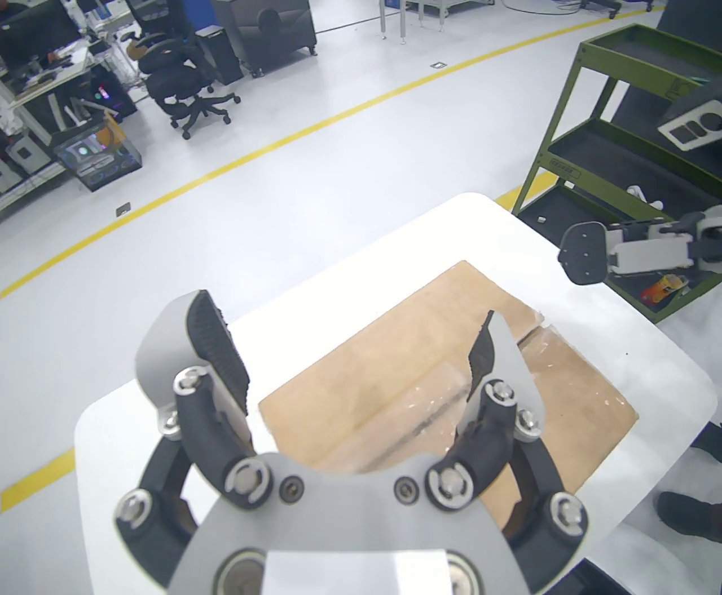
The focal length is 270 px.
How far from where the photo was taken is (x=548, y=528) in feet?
0.194

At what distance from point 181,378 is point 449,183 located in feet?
5.734

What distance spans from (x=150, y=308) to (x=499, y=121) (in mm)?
2482

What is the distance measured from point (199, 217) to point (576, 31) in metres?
4.296

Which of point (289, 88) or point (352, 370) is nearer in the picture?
point (352, 370)

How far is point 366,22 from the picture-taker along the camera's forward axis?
10.503 ft

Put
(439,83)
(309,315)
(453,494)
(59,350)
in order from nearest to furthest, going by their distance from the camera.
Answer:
(453,494) < (309,315) < (59,350) < (439,83)

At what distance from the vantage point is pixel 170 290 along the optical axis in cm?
142.6

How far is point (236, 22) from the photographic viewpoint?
7.427ft

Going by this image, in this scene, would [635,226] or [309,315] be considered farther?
[309,315]

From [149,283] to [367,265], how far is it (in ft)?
4.859

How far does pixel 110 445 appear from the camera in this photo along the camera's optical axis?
1.494 feet

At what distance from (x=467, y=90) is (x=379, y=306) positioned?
243.2cm

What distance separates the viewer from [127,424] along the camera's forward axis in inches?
18.56

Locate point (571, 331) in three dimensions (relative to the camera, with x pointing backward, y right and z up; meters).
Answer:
(-0.445, 0.377, -0.054)

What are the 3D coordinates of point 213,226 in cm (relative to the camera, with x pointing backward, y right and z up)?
(-162.8, -84.5, 44.9)

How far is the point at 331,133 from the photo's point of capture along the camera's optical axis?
1.963 m

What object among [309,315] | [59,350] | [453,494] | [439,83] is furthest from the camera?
[439,83]

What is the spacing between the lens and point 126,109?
8.795ft

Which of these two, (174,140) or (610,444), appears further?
(174,140)

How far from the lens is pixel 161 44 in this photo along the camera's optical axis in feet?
5.783

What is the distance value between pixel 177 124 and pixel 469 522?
10.356 feet

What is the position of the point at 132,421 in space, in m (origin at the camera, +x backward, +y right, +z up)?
(-0.473, -0.403, -0.225)
